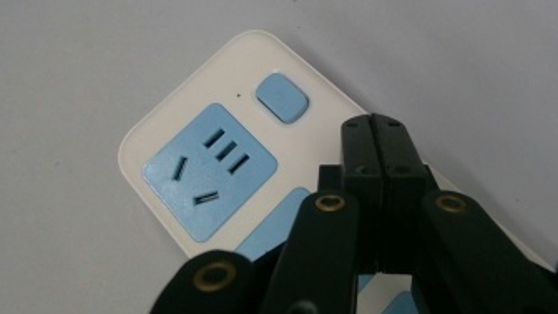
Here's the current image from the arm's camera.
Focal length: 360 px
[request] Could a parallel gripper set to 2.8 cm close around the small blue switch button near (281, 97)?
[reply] Yes
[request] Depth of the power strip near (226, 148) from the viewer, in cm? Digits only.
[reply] 11.5
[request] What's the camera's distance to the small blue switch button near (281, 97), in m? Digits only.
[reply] 0.118
